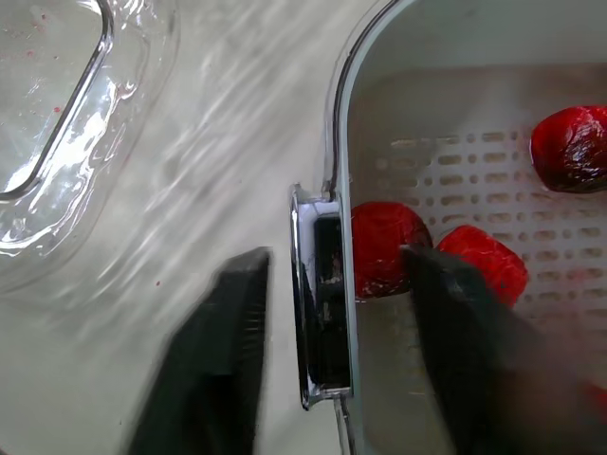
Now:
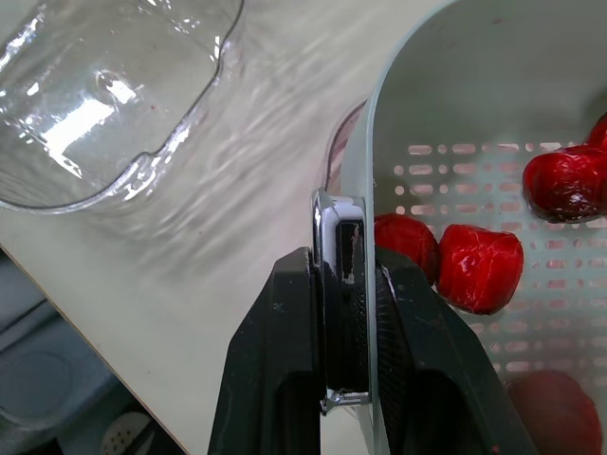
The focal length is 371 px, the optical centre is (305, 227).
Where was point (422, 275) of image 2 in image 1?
on the gripper
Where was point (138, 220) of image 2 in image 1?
[67, 279]
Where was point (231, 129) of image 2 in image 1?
[179, 123]
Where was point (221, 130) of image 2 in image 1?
[164, 127]
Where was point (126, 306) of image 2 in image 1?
[71, 404]
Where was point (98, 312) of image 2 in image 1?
[31, 420]
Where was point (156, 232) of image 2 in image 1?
[94, 293]
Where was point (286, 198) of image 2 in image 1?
[276, 213]
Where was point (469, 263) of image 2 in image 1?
moved
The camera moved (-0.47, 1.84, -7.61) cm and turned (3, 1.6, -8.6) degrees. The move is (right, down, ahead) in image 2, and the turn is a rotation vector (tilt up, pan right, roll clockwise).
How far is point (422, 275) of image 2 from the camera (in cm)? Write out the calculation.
In image 1: it moves with the camera, so can't triangulate
Depth ≈ 7.3 cm
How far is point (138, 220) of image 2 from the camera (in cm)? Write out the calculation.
In image 1: (67, 279)
Lens distortion: small
With the camera's turn undone = (67, 279) rotated by (-3, -1.6, 8.6) degrees = (44, 262)
Parallax in x = 44 - 138 = -94 px
Pixels from centre = 44 - 305 = -261 px
Depth = (focal length * move right - pixels from centre * move ahead) / parallax = (371 * (-0.47) - (-261) * (-7.61)) / (-94) = (-174.37 - 1986.21) / (-94) = -2160.58 / (-94) = 23.0 cm
